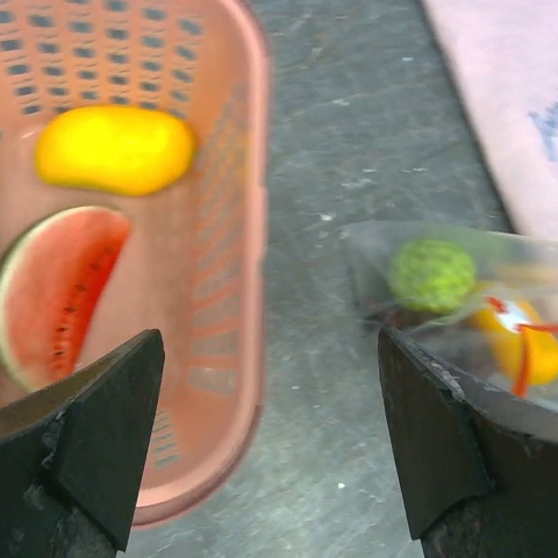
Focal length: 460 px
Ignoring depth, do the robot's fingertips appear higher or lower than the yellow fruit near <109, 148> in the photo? In the photo, the robot's fingertips appear lower than the yellow fruit near <109, 148>.
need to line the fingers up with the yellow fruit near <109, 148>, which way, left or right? My answer: left.
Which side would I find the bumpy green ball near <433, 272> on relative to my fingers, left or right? Going by the photo, right.
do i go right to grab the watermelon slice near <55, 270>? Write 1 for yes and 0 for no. 0
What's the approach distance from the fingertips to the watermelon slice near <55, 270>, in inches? 5.1 inches from the fingertips.
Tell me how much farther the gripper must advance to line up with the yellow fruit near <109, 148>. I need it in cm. Something like 20.5 centimetres.
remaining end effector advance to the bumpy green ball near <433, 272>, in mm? Something like 168 millimetres.
